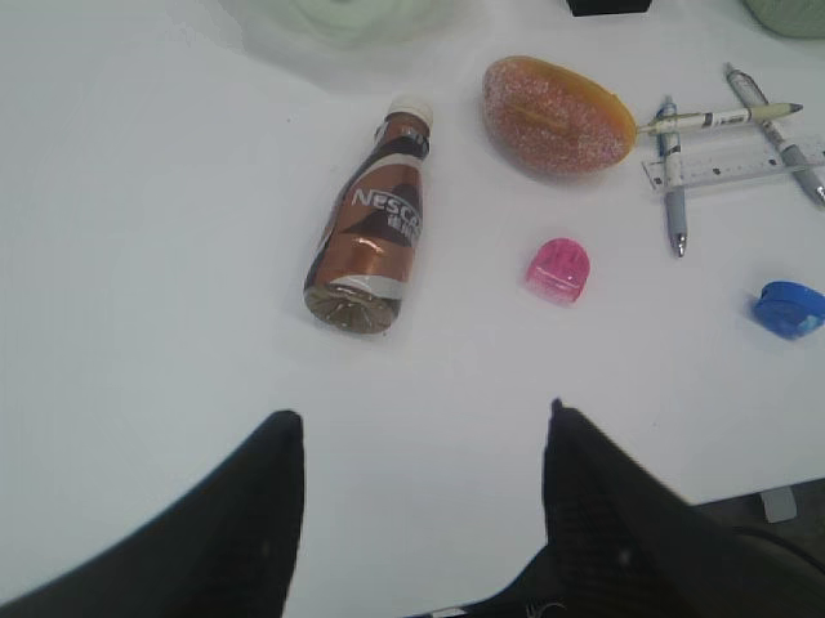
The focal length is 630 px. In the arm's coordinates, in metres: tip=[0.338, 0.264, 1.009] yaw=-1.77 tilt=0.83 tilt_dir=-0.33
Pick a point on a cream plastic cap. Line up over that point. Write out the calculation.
Cream plastic cap: at (407, 103)
Spot straight below the gripper: (351, 547)
Gap right in the picture ≈ 0.022 m
Gap up in the picture ≈ 0.276 m
Picture right, in the arm's axes = (cos(yaw), sin(yaw)) = (cos(-1.77), sin(-1.77)) = (-0.198, -0.980)
Picture up, in the arm's axes = (-sin(yaw), cos(yaw)) = (0.980, -0.198)
Move = gap right × picture right + gap up × picture up = 0.022 × (-0.198, -0.980) + 0.276 × (0.980, -0.198) = (0.266, -0.076) m
Goal = tip + move = (0.338, 0.264) + (0.266, -0.076) = (0.604, 0.188) m
Length of the move = √(0.266² + (-0.076)²) = 0.277 m
Lined up before the move (within 0.02 m)? 0.277 ≥ 0.02, so no
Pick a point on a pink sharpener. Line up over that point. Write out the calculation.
Pink sharpener: at (560, 267)
Spot straight below the gripper: (351, 547)
Gap right in the picture ≈ 0.127 m
Gap up in the picture ≈ 0.171 m
Picture right, in the arm's axes = (cos(yaw), sin(yaw)) = (cos(-1.77), sin(-1.77)) = (-0.198, -0.980)
Picture up, in the arm's axes = (-sin(yaw), cos(yaw)) = (0.980, -0.198)
Move = gap right × picture right + gap up × picture up = 0.127 × (-0.198, -0.980) + 0.171 × (0.980, -0.198) = (0.142, -0.158) m
Goal = tip + move = (0.338, 0.264) + (0.142, -0.158) = (0.480, 0.106) m
Length of the move = √(0.142² + (-0.158)²) = 0.212 m
Lined up before the move (within 0.02 m)? 0.212 ≥ 0.02, so no
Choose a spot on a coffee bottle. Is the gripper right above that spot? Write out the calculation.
Coffee bottle: at (356, 280)
Spot straight below the gripper: (351, 547)
Gap right in the picture ≈ -0.007 m
Gap up in the picture ≈ 0.132 m
Picture right, in the arm's axes = (cos(yaw), sin(yaw)) = (cos(-1.77), sin(-1.77)) = (-0.198, -0.980)
Picture up, in the arm's axes = (-sin(yaw), cos(yaw)) = (0.980, -0.198)
Move = gap right × picture right + gap up × picture up = -0.007 × (-0.198, -0.980) + 0.132 × (0.980, -0.198) = (0.131, -0.019) m
Goal = tip + move = (0.338, 0.264) + (0.131, -0.019) = (0.469, 0.245) m
Length of the move = √(0.131² + (-0.019)²) = 0.132 m
Lined up (within 0.02 m)? 0.132 ≥ 0.02, so no
